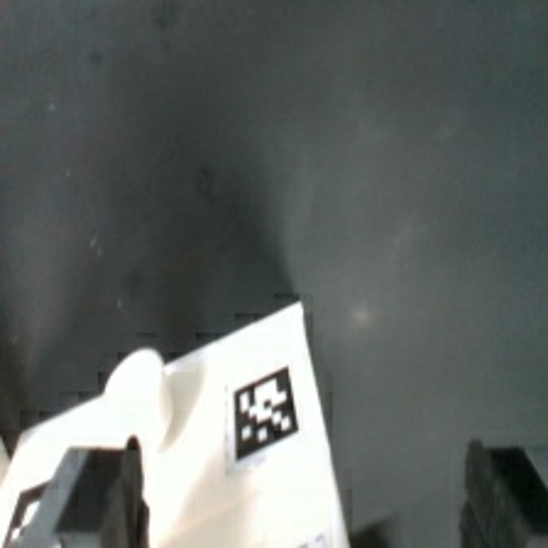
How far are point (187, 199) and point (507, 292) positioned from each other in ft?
0.45

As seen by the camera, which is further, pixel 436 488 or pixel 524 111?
pixel 436 488

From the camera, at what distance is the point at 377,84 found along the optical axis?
0.446 feet

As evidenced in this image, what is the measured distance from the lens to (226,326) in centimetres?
15.1

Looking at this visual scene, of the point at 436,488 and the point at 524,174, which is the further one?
the point at 436,488

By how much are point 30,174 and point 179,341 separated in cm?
5.9

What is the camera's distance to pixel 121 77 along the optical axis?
4.86 inches

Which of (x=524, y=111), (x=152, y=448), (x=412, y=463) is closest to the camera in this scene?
(x=152, y=448)

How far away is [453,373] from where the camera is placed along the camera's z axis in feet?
0.57

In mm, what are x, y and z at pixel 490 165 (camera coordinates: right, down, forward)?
(82, -23, 150)

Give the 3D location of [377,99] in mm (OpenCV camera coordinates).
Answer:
(35, -34, 137)

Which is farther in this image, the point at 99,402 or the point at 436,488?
the point at 436,488

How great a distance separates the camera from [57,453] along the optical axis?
140mm

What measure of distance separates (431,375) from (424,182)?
53 mm

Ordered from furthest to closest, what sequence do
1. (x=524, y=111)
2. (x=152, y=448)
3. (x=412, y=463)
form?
(x=412, y=463) → (x=524, y=111) → (x=152, y=448)

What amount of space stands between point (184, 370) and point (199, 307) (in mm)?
15

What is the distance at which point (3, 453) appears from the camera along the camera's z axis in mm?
148

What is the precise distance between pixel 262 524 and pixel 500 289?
4.80 inches

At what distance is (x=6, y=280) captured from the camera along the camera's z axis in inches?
5.27

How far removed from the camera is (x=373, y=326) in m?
0.16

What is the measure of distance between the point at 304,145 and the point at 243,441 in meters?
0.06

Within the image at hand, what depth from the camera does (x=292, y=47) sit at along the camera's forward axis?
0.422ft

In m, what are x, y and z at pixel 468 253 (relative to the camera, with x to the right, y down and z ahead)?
(0.078, -0.004, 0.159)
